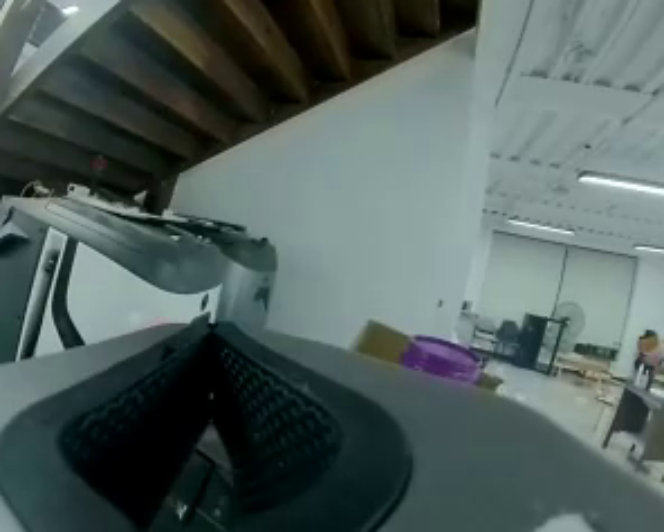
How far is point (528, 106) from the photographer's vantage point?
230.9 centimetres

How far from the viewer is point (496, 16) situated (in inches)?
53.03

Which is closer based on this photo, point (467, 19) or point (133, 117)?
point (133, 117)

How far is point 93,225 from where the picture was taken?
712 mm

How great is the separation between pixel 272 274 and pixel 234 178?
693 mm

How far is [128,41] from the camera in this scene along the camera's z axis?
3.210 ft

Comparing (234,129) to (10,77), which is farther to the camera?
(234,129)

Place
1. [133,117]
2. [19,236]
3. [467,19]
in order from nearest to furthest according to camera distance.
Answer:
[19,236], [133,117], [467,19]

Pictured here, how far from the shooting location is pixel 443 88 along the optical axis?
173.8 cm

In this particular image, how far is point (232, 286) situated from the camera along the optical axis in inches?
55.41

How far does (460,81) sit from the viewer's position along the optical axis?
67.91 inches

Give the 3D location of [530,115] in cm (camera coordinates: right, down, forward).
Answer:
(179.9, -115.7, 275.5)

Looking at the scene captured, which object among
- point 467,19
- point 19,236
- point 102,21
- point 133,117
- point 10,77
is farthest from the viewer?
point 467,19

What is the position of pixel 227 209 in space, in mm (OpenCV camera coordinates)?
(-617, -323, 1971)

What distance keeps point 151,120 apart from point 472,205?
1985 mm

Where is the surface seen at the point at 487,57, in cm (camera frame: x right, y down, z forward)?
(94.6, -107.1, 169.0)

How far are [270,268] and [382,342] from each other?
62.6 cm

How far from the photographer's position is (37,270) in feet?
2.20

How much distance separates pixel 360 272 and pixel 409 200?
44.3cm

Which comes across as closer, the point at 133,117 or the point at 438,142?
the point at 133,117

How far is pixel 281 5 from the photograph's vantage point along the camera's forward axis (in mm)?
1123

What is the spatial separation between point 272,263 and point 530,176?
3.85 meters

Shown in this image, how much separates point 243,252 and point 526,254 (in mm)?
5964
